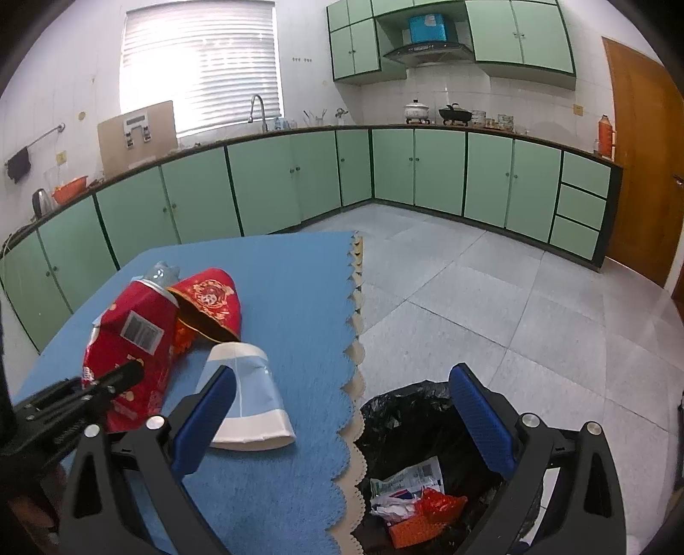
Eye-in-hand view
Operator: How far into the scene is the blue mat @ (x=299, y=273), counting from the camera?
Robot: 34.6 cm
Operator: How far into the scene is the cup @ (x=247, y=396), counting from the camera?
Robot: 15.9 cm
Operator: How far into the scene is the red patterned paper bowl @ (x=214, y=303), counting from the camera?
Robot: 25.4 cm
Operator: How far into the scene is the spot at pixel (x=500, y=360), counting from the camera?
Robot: 78.7 cm
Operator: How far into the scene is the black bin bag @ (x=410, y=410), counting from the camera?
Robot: 40.6 cm
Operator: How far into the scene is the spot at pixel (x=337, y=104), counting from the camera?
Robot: 228.7 cm
